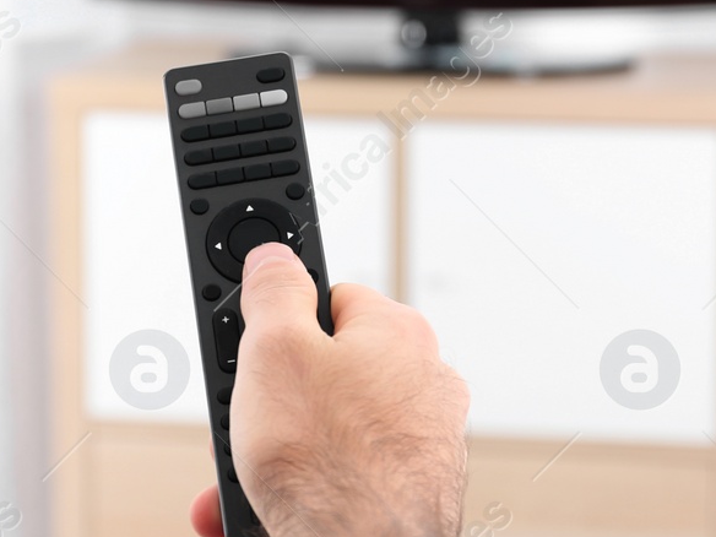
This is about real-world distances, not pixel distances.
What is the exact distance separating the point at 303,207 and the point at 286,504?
212 mm

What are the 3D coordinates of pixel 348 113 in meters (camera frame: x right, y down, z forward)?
(-0.01, -0.17, 1.82)

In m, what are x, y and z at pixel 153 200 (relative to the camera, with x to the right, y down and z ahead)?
(-0.23, -0.08, 1.88)

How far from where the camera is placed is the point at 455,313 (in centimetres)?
183

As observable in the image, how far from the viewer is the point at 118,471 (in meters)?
1.95

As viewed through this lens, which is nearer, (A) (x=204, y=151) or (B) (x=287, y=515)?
(B) (x=287, y=515)

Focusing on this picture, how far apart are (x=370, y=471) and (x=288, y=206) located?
20 cm

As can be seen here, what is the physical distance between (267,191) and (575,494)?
99cm

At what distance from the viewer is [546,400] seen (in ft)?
6.02

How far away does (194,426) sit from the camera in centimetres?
192

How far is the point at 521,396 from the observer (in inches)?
72.4

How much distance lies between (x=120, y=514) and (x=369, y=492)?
122 cm

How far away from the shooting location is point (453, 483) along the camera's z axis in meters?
0.84

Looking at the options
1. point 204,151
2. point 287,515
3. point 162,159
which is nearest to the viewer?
point 287,515

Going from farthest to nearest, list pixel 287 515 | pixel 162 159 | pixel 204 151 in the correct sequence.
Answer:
pixel 162 159 → pixel 204 151 → pixel 287 515

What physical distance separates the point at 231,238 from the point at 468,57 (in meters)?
1.00

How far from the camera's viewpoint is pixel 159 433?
1.93m

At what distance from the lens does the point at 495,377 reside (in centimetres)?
184

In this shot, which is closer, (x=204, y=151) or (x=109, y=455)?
(x=204, y=151)

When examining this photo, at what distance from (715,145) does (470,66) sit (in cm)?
29

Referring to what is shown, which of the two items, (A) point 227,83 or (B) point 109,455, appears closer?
(A) point 227,83

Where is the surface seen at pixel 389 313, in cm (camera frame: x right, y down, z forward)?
(2, 2, 88)

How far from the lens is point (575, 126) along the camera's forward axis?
5.87 ft
